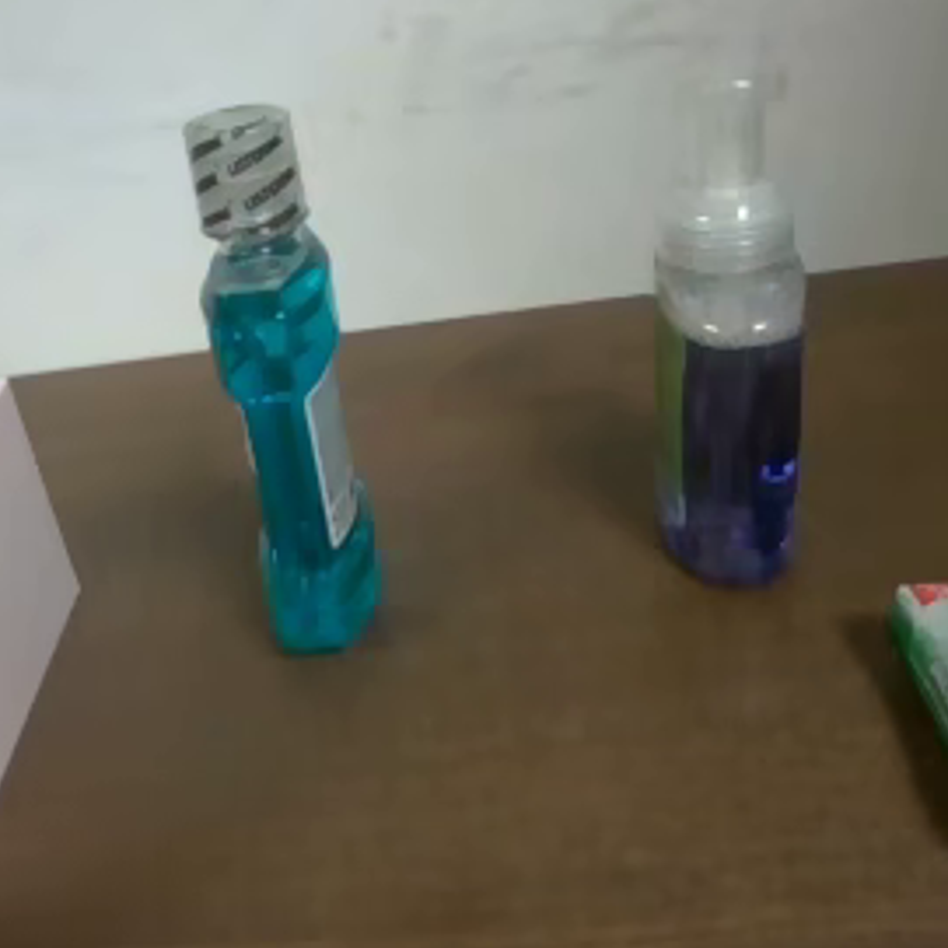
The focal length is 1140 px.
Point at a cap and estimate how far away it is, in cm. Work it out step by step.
Pixel: (239, 138)
Edge pixels: (234, 110), (255, 227)
Span in the image = √((255 - 234)² + (227 - 110)²) = 119 px
Actual span ≈ 3.4 cm
Depth = focal length × actual span / span in the image = 1140 × 3.4 / 119 = 32.6 cm
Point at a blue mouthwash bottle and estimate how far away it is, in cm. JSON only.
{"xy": [271, 299], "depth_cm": 32.7}
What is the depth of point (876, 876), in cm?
28.5
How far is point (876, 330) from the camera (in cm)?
55.3
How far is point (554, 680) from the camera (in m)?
0.363
